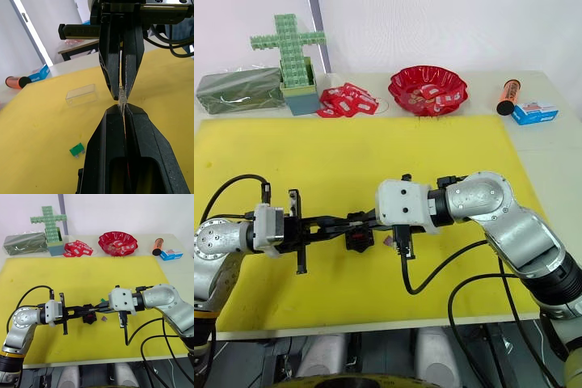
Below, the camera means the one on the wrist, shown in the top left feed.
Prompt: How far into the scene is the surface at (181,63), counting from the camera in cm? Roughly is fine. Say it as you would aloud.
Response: Thirty-three centimetres

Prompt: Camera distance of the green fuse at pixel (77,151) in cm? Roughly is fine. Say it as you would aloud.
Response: Twenty-two centimetres

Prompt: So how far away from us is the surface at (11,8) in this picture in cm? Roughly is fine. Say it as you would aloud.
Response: One hundred six centimetres

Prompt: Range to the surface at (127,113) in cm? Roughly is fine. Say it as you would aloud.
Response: Eight centimetres

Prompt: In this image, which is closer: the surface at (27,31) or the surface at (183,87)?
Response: The surface at (183,87)

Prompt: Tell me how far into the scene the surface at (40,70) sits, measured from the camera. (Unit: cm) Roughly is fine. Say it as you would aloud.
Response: Sixty-six centimetres

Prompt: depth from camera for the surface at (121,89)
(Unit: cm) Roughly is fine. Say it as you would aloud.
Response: Ten centimetres

